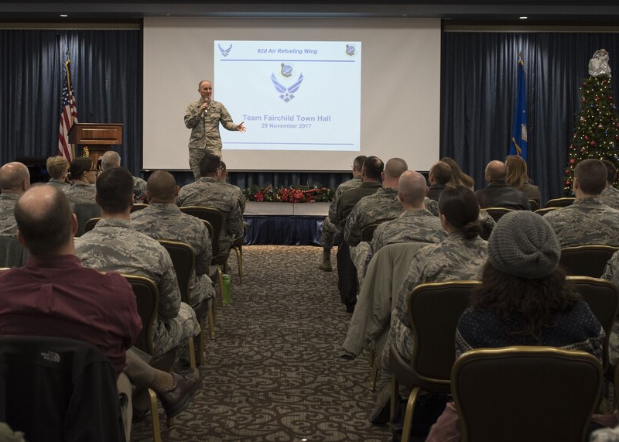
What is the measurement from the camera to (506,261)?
79.8 inches

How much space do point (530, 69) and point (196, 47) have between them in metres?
5.36

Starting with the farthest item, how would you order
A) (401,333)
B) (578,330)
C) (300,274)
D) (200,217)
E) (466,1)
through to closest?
(466,1)
(300,274)
(200,217)
(401,333)
(578,330)

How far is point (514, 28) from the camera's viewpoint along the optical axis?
11904mm

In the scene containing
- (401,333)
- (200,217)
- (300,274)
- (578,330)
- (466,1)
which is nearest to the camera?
(578,330)

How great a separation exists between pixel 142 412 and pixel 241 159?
7.98m

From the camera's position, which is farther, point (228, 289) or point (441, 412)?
point (228, 289)

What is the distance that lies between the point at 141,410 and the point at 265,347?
1.90m

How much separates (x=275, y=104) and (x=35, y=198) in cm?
911

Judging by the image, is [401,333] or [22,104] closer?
[401,333]

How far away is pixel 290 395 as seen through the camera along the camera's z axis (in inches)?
157

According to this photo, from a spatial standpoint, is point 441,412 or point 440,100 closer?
point 441,412

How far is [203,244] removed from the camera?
431 centimetres

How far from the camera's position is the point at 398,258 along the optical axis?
144 inches

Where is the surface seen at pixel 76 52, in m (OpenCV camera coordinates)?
(-3.78, -2.73, 12.02)

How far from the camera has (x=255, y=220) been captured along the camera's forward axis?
1074 cm

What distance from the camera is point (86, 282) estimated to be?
2083mm

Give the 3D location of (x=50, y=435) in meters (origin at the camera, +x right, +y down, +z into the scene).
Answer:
(-0.65, 0.54, 1.85)

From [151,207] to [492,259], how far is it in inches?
107

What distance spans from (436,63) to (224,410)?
28.2 ft

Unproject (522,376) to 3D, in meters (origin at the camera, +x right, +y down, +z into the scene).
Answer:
(0.54, 0.40, 1.89)

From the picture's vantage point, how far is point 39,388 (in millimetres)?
1827

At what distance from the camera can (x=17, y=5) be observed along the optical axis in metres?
11.1
